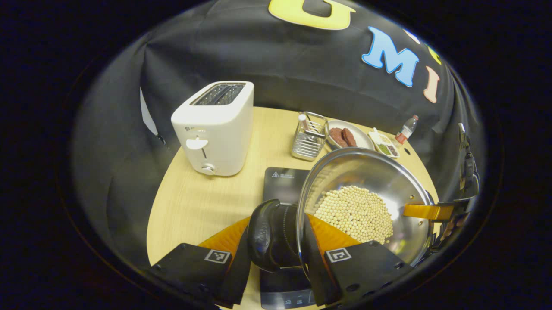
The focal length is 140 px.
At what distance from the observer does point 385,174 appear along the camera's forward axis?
0.204 meters

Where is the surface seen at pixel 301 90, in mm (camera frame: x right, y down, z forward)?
(101, -307, 482)

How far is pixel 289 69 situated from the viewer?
407 mm

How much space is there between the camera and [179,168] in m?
0.298

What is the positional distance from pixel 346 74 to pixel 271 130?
40.6 centimetres

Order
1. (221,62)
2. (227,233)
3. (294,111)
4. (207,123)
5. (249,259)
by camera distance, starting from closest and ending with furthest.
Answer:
(249,259), (227,233), (207,123), (221,62), (294,111)

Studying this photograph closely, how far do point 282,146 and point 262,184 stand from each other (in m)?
0.157

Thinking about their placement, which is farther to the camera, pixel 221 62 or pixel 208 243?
pixel 221 62

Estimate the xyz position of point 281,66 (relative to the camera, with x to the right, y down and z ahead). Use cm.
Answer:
(2.0, -37.9, 39.8)

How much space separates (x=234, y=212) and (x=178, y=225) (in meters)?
0.135

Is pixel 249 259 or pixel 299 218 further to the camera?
pixel 299 218

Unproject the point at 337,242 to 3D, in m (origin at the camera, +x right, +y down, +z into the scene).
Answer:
(0.045, 0.070, 0.075)

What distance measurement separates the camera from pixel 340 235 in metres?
0.085

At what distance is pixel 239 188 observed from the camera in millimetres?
295

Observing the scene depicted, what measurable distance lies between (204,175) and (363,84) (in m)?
0.694

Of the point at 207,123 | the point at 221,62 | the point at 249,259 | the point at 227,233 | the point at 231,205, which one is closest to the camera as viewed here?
the point at 249,259

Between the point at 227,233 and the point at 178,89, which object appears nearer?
the point at 227,233

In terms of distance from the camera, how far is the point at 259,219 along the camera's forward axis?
106mm

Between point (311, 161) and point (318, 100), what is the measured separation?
32.3cm

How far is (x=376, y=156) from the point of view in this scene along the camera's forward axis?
0.201 m

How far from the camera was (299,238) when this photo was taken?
0.308 feet

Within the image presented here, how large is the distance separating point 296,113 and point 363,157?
0.417 meters

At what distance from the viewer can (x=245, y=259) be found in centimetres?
6.3
